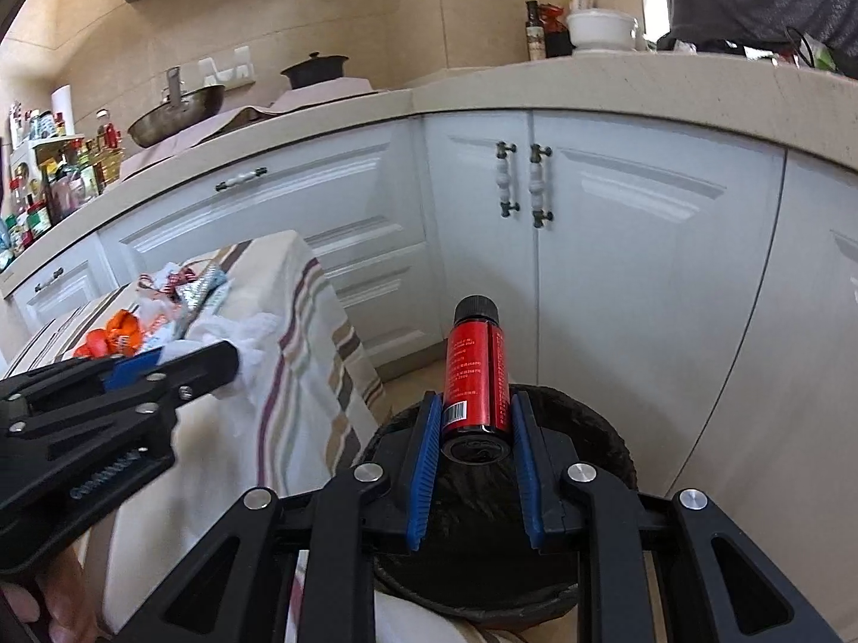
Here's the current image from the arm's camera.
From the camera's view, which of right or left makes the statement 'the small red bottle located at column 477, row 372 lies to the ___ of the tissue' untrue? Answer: Left.
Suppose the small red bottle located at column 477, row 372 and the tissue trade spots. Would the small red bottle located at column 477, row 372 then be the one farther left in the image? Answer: Yes.
